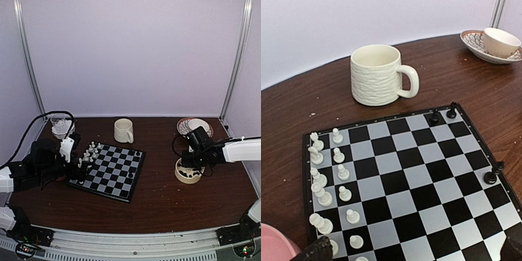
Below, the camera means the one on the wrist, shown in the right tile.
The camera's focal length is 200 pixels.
State the distance between the gripper fingertips and the board seen at (416,177).
17.9 centimetres
